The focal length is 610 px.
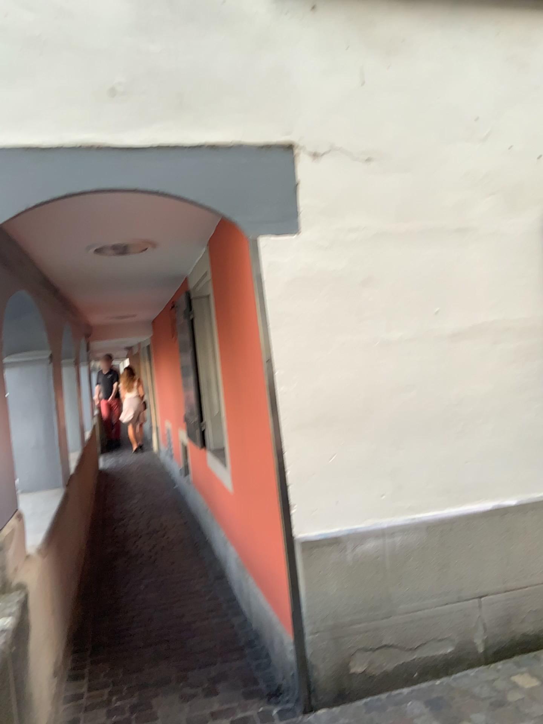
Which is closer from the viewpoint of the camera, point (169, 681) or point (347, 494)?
point (347, 494)

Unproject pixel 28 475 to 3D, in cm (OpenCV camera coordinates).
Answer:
(-165, 78, 409)

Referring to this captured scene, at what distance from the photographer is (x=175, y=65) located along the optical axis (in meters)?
2.45

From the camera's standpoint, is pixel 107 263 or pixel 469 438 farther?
pixel 107 263

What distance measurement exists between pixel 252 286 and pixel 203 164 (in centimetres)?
54

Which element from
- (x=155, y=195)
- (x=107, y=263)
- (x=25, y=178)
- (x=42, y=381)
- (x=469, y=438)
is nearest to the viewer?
(x=25, y=178)

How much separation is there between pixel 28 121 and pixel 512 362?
230 cm

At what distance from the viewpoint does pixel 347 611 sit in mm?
2533

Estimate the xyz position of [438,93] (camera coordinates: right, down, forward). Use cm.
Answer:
(74, -120, 271)

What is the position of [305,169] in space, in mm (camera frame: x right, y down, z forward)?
(141, -814, 2590)

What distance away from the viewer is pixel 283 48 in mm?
2549

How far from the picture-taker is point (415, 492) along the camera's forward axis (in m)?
2.66

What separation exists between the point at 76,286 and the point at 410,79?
275 cm

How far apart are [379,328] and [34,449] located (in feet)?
8.91

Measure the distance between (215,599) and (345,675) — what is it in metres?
1.42

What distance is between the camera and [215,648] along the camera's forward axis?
122 inches

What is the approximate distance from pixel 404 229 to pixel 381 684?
6.44 ft

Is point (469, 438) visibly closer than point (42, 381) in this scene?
Yes

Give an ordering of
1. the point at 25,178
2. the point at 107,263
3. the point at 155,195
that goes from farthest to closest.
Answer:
the point at 107,263, the point at 155,195, the point at 25,178

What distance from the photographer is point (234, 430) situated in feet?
10.0

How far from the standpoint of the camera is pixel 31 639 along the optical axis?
7.26 ft

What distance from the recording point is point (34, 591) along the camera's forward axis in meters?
2.43

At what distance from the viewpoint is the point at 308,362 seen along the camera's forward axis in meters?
2.56
